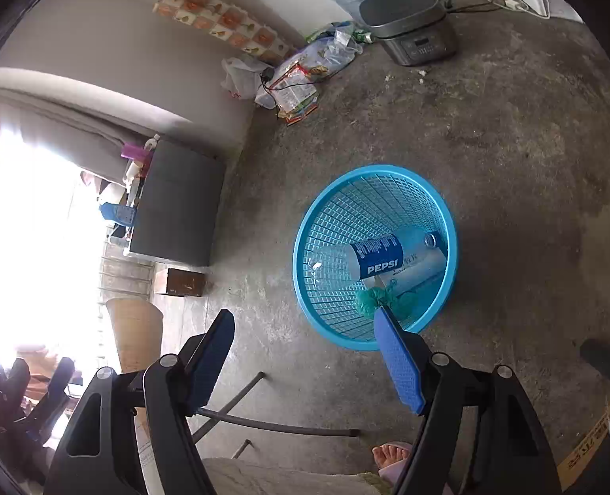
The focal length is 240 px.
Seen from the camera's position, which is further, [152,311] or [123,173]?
[123,173]

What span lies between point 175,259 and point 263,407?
72.3 centimetres

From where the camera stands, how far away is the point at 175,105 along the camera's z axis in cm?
86.5

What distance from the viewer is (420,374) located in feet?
0.215

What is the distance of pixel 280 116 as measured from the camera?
89.6 centimetres

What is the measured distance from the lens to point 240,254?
35.76 inches

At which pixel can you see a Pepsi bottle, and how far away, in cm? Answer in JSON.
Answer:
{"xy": [378, 257], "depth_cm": 36.2}

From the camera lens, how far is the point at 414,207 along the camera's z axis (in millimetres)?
362

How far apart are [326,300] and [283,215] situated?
0.449 meters

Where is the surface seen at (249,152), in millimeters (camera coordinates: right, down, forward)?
(-254, -437, 1043)

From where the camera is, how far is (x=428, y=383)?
6.5 cm

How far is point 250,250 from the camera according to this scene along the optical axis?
0.860 meters

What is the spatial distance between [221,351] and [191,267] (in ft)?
3.898

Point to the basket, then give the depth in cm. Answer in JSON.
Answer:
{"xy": [304, 267], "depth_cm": 38.7}

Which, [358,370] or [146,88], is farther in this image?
[146,88]

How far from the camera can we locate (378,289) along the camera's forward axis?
15.01 inches

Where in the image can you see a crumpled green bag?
(378, 300)

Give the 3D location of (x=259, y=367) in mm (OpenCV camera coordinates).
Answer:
(-145, 389, 710)

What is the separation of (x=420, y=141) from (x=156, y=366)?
60.3 cm

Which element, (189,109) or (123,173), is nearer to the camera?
(189,109)

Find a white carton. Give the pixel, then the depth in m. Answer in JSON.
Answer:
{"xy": [418, 269], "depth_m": 0.388}
